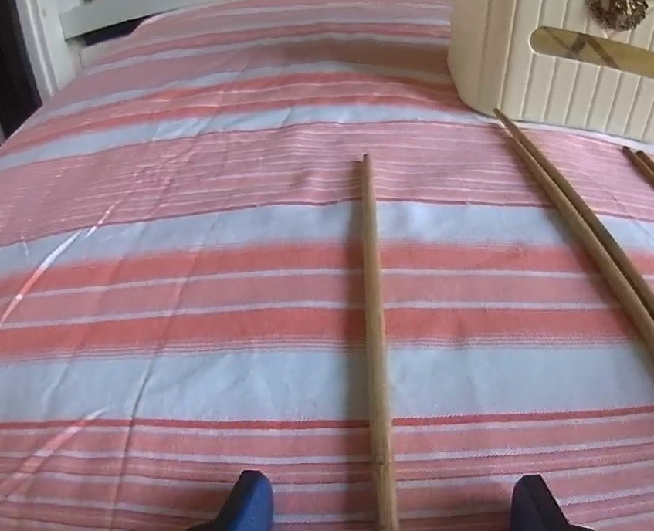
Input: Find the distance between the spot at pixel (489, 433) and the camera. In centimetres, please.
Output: 12.2
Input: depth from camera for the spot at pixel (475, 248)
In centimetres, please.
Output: 18.3
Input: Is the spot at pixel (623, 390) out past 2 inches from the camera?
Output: Yes.
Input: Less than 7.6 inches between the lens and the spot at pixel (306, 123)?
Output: No.
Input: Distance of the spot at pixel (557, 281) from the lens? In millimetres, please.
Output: 167
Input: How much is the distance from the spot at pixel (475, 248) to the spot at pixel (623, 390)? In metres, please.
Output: 0.080
